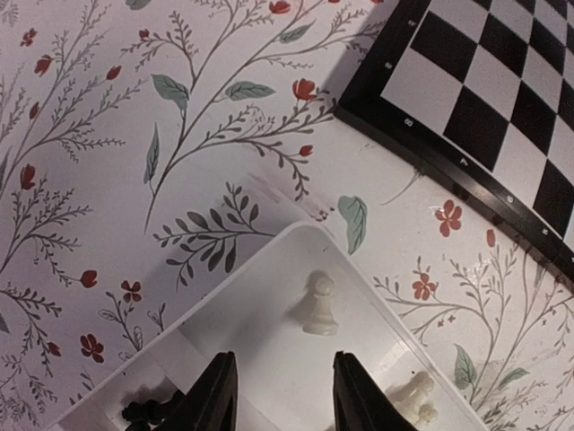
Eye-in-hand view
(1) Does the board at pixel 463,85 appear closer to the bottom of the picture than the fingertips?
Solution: No.
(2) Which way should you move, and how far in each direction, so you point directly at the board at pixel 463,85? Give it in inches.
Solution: Right: 3.4 inches, up: 3.5 inches.
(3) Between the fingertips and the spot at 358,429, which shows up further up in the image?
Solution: The fingertips.
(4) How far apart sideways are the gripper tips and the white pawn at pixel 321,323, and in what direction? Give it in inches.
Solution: Right: 0.6 inches.
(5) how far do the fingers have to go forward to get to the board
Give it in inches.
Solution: 2.9 inches.
